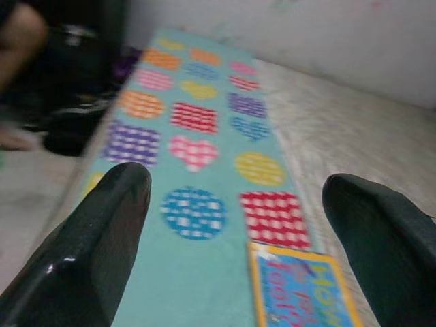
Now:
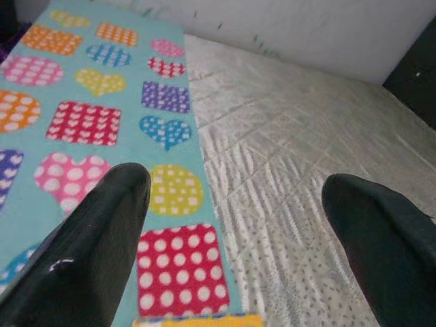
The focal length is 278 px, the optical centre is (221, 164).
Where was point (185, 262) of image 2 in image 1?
[276, 215]
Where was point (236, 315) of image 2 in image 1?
[316, 253]
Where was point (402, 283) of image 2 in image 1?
on the gripper
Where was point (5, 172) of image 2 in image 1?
[153, 144]
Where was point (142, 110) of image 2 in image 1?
[230, 112]
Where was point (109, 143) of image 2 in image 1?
[212, 133]
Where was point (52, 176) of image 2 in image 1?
[180, 149]
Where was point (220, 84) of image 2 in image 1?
[286, 99]
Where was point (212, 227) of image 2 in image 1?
[294, 196]
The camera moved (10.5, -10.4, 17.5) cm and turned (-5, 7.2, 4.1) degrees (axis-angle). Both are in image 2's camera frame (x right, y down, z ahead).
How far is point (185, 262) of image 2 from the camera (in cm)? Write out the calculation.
In image 1: (276, 215)
Lens distortion: small
Without the rotation = (276, 215) rotated by (5, -7.2, -4.1) degrees = (243, 187)
Disparity in y = 187 - 262 = -75 px
Pixels from centre = 187 - 164 = 23 px
Depth = (focal length · move down - pixels from centre · move ahead) / disparity = (278 · (-10.4) - 23 · 17.5) / (-75) = (-2891.2 - 402.5) / (-75) = -3293.7 / (-75) = 43.9 cm
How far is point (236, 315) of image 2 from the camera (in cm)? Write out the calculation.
In image 1: (316, 253)
Lens distortion: small
Without the rotation = (316, 253) rotated by (5, -7.2, -4.1) degrees = (282, 219)
Disparity in y = 219 - 315 = -96 px
Pixels from centre = 219 - 164 = 55 px
Depth = (focal length · move down - pixels from centre · move ahead) / disparity = (278 · (-10.4) - 55 · 17.5) / (-96) = (-2891.2 - 962.5) / (-96) = -3853.7 / (-96) = 40.1 cm
